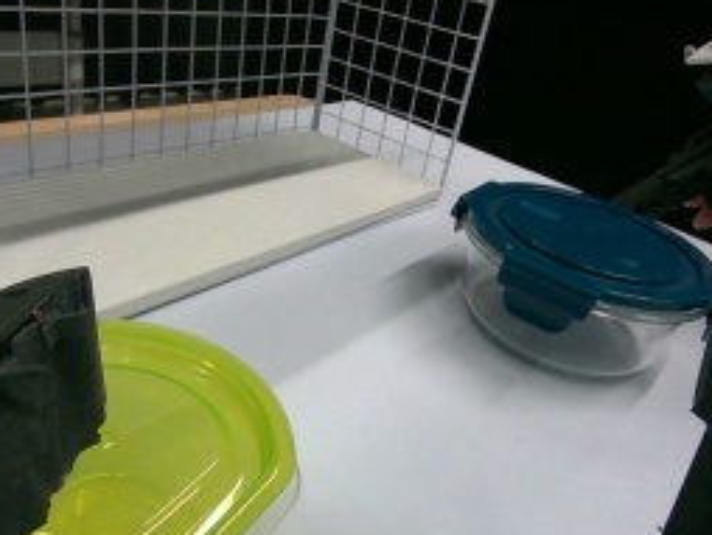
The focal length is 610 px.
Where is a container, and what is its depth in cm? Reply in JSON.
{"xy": [587, 278], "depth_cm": 31.6}
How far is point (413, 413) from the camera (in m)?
0.296
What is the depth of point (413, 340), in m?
0.351
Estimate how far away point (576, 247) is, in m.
0.340
